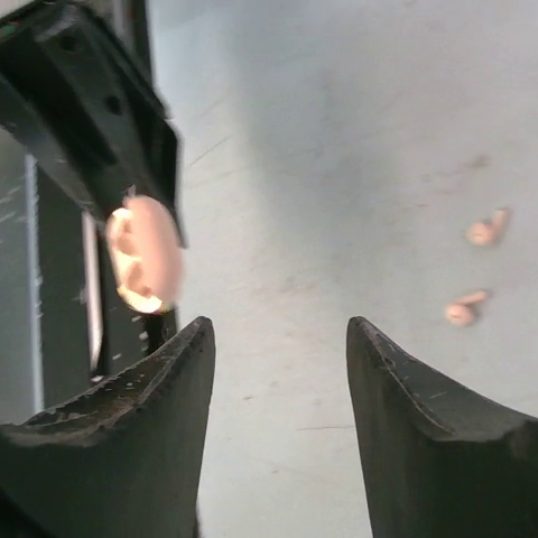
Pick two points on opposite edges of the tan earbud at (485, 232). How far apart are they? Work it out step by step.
Real size ≈ 3.0 cm
Edges: (470, 241), (508, 219)
Apparent size = √((508 - 470)² + (241 - 219)²) = 44 px
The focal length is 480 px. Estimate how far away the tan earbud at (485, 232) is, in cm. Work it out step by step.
Depth = focal length × real size / apparent size = 480 × 3.0 / 44 = 32.7 cm
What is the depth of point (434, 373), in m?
0.10
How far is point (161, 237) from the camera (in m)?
0.23
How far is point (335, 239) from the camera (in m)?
0.38
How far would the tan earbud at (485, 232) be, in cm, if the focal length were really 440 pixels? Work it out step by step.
Depth = focal length × real size / apparent size = 440 × 3.0 / 44 = 30.0 cm
